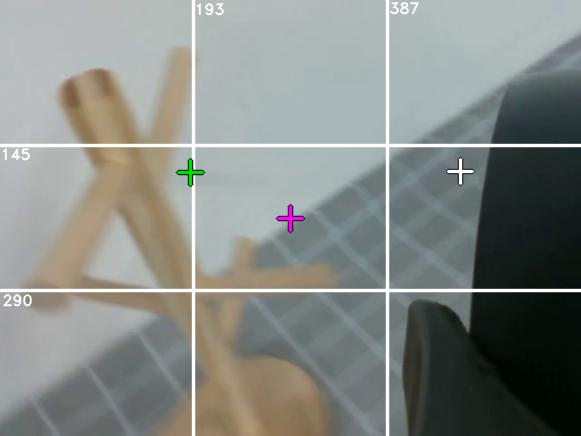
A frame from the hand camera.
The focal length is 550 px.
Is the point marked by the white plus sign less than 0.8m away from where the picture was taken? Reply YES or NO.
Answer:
YES
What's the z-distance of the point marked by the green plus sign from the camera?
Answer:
I'd estimate 0.410m.
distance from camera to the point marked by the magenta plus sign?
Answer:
Approximately 0.509m.
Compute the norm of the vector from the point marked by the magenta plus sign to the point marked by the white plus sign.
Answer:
Estimated: 0.165m.
